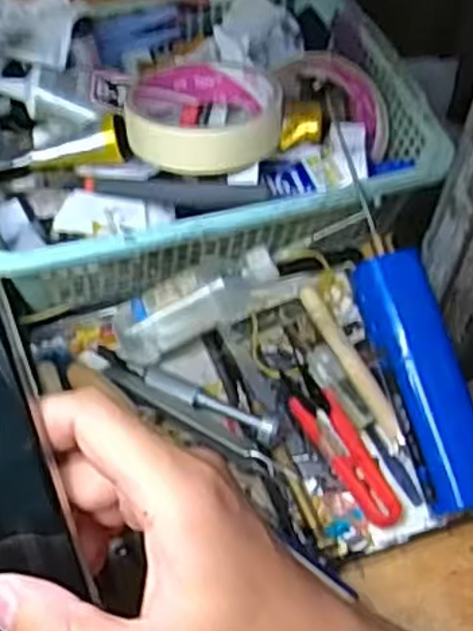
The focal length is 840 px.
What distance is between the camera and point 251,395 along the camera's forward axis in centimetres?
45.2

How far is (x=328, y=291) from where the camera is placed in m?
0.501

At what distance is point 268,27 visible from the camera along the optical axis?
0.566 metres

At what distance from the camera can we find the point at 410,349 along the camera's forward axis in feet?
1.366

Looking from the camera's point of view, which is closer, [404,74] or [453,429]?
[453,429]

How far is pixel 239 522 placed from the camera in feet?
0.897

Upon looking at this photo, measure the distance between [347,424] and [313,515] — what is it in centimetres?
5.7

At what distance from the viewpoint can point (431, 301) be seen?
424 mm

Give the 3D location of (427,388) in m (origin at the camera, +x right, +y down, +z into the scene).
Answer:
(0.094, 0.037, 0.412)

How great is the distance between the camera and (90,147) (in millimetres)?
479

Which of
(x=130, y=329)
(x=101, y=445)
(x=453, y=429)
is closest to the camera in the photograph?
(x=101, y=445)

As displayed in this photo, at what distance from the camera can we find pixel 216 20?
55.6 cm

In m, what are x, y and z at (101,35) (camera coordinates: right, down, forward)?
(-0.084, -0.172, 0.544)

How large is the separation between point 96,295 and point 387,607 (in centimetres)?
22.5

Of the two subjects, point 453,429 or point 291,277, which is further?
point 291,277

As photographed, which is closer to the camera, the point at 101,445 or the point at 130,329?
the point at 101,445

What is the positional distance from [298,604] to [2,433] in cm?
11.4

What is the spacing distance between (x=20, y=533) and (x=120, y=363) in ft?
0.609

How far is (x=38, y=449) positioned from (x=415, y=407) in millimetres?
202

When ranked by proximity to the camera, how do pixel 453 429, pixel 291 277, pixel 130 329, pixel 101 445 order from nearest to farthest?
pixel 101 445 → pixel 453 429 → pixel 130 329 → pixel 291 277

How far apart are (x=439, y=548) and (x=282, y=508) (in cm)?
8.1

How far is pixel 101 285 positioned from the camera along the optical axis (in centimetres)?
46.6

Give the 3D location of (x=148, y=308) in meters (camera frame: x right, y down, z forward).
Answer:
(-0.046, -0.003, 0.445)
